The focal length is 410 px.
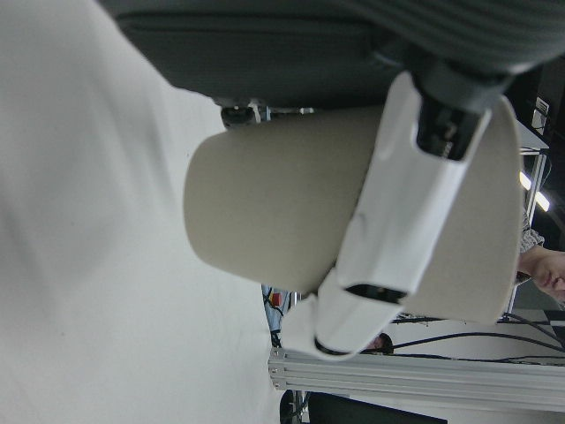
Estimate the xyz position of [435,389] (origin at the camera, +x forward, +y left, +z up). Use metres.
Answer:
(0.614, -0.229, -0.271)

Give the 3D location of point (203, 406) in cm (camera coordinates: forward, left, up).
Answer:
(38.5, 7.6, -18.6)

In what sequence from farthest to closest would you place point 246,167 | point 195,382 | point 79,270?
point 195,382 → point 79,270 → point 246,167

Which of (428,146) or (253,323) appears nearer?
(428,146)

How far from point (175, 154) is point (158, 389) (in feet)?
0.588

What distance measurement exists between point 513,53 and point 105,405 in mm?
263

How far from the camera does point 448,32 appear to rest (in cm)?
6.6

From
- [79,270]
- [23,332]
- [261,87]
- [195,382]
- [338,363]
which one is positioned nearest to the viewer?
[261,87]

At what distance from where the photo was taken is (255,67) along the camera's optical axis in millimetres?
92

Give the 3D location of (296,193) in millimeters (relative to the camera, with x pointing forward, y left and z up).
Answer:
(116, -3, 5)

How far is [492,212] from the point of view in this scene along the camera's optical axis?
0.102 m

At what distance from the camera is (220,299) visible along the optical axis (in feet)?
1.416

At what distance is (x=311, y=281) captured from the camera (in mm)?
122

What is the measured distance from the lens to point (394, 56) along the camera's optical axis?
82 mm

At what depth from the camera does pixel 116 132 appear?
0.250 metres

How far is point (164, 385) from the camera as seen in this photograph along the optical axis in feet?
1.017

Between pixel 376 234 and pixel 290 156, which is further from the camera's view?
pixel 290 156

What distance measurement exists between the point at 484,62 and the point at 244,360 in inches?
19.86

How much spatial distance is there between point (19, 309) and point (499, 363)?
0.632 metres

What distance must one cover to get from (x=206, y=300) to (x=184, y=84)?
1.041 feet

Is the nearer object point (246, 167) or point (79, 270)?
point (246, 167)

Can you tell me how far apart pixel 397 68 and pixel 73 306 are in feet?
0.655

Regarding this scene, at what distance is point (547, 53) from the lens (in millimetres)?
69
